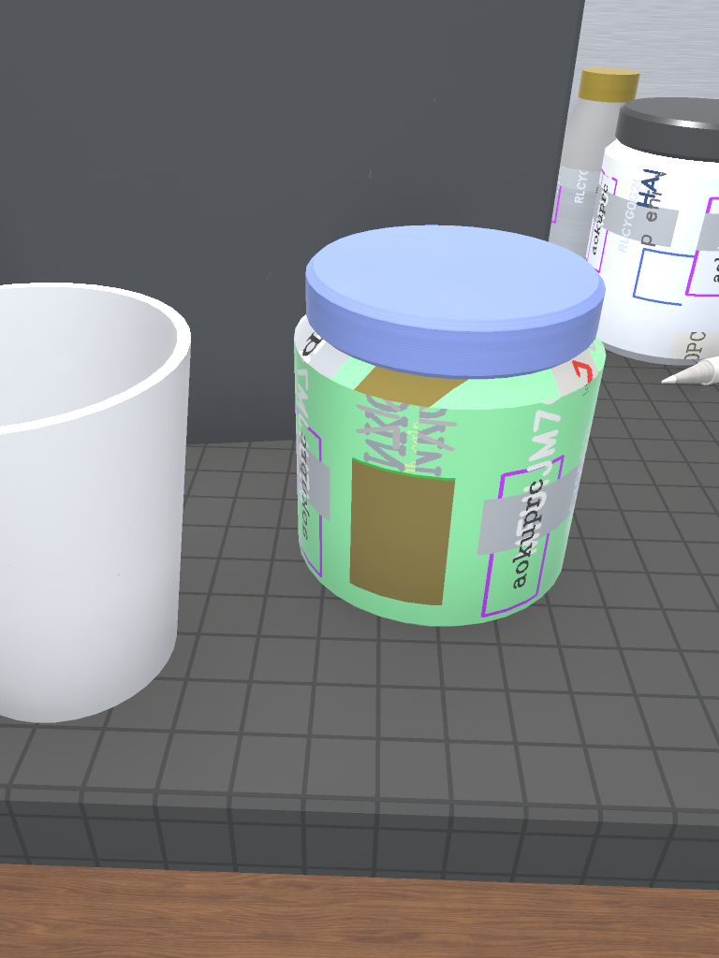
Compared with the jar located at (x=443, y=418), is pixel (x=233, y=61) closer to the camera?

No

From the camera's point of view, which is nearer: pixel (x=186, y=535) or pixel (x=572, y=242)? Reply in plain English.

Pixel (x=186, y=535), it seems.

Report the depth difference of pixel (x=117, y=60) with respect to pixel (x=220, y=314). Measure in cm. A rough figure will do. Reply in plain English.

Approximately -5 centimetres.

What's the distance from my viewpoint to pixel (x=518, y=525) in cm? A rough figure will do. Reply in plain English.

21 centimetres, roughly.

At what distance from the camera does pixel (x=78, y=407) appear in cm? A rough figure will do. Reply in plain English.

About 22 centimetres from the camera.

